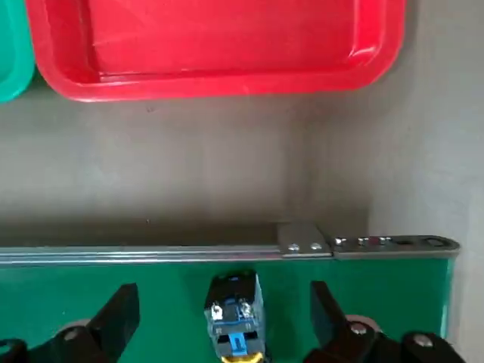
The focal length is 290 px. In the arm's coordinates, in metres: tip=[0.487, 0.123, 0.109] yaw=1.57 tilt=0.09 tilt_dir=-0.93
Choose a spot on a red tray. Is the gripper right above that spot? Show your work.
Red tray: pixel (103, 49)
Spot straight below the gripper: (235, 251)
Error right in the image ≈ -0.111 m
Error up in the image ≈ 0.149 m
Image right, in the arm's axes = (cos(yaw), sin(yaw)) = (cos(1.57), sin(1.57)) = (0.001, 1.000)
Image up, in the arm's axes = (-sin(yaw), cos(yaw)) = (-1.000, 0.001)
Move = error right * image right + error up * image up = -0.111 * (0.001, 1.000) + 0.149 * (-1.000, 0.001) = (-0.149, -0.111) m
Goal = tip + move = (0.487, 0.123) + (-0.149, -0.111) = (0.338, 0.012) m
Length of the move = sqrt((-0.149)^2 + (-0.111)^2) = 0.186 m
Lined up (within 0.02 m)? 0.186 >= 0.02, so no
